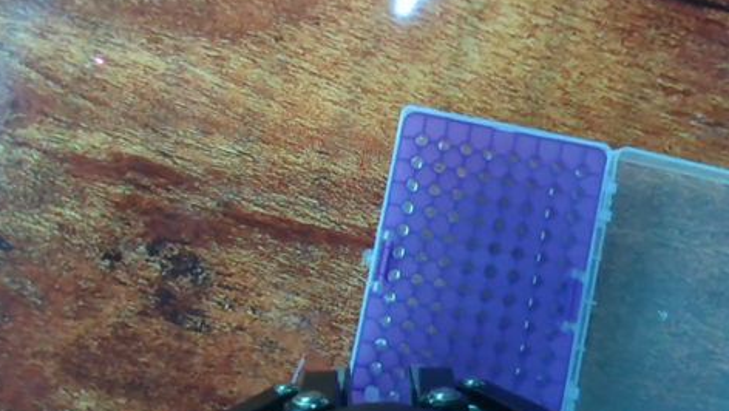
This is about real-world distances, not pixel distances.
- est. distance the spot at [0, 116] to the spot at [93, 190]: 2.2 inches
- the spot at [93, 190] distance to camera: 12.7 inches
- range to the spot at [183, 59]: 12.7 inches
- the spot at [161, 354] z distance from camera: 12.5 inches
- the spot at [0, 116] depth value: 12.8 inches
- estimated 3D distance, the spot at [113, 51] to the spot at [217, 370]: 6.0 inches
- the spot at [113, 51] depth: 12.8 inches
- the spot at [31, 391] distance to camera: 12.6 inches
